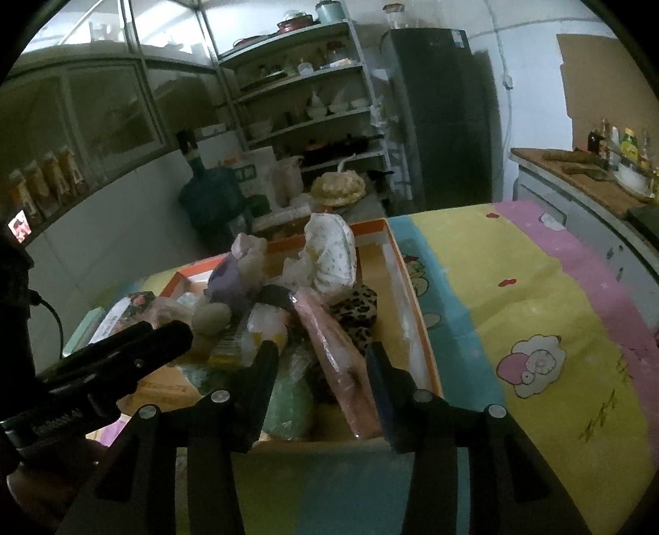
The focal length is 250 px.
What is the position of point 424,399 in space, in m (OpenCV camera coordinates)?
(0.033, 0.039, 0.073)

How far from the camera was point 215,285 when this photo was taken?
156 millimetres

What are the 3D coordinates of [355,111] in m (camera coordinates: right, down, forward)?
(0.216, -1.177, 1.470)

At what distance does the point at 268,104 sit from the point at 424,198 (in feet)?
4.630

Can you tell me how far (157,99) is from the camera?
828 millimetres

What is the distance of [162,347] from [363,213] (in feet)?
3.278

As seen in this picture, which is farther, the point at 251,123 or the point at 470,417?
the point at 251,123

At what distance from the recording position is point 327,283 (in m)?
0.181

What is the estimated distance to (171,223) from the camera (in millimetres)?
839

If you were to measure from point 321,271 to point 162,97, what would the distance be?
145.3 centimetres

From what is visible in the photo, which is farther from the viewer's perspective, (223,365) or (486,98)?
(486,98)

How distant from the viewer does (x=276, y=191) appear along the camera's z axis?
1293mm

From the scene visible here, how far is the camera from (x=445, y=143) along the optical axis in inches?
54.82

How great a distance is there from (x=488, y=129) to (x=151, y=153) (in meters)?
2.077

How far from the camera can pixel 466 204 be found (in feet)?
5.554

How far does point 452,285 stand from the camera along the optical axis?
207 mm

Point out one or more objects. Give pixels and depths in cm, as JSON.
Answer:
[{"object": "orange-rimmed cardboard tray", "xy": [415, 313], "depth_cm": 16.6}, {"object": "cartoon cloth", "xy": [535, 328], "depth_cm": 14.2}, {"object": "purple dress", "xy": [231, 283], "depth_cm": 15.0}, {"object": "green pack", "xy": [288, 403], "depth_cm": 11.9}, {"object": "pink packet", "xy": [342, 361], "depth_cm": 12.2}]

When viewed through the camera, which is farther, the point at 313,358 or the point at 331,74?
the point at 331,74
